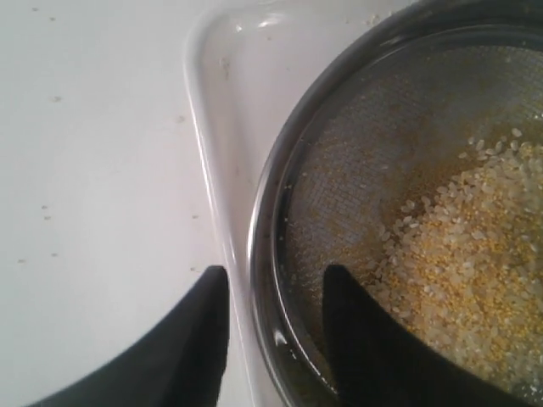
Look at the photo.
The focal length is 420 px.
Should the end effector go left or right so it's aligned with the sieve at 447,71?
right

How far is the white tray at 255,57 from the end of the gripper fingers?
about 0.121 m

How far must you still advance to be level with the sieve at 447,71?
about 0.097 m

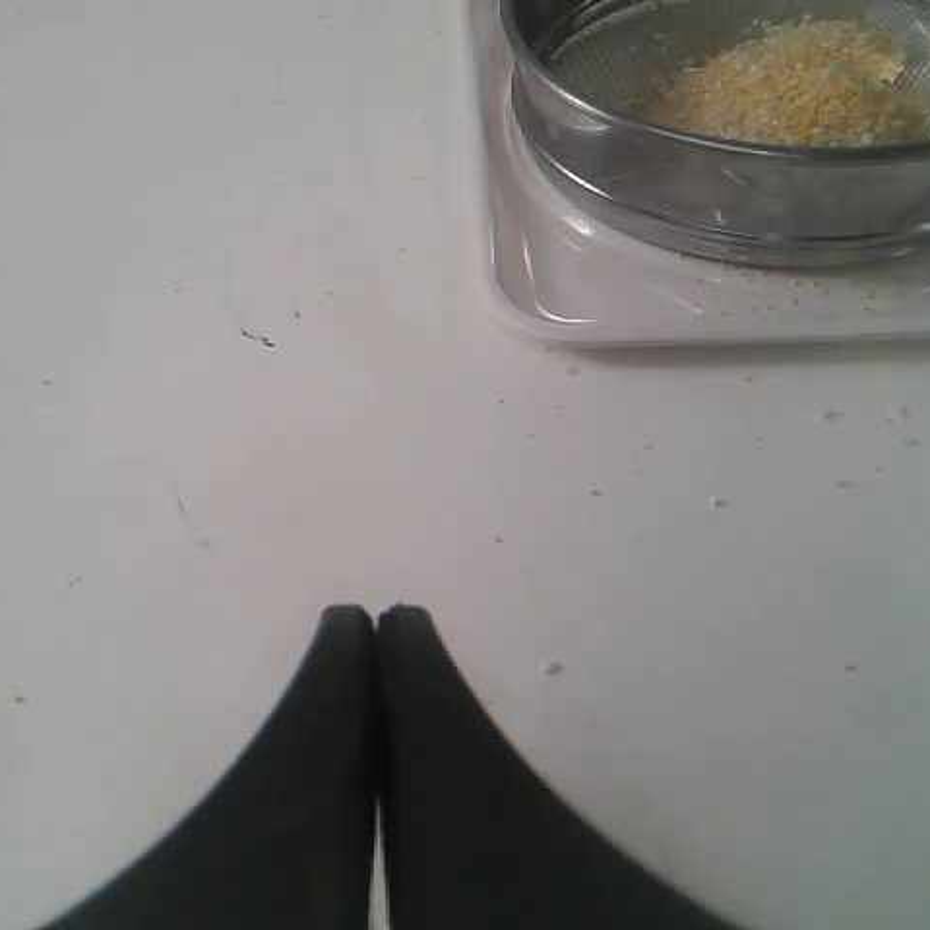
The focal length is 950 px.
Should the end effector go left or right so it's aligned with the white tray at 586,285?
right

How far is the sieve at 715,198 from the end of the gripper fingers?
about 0.233 m

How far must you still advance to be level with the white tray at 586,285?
about 0.216 m

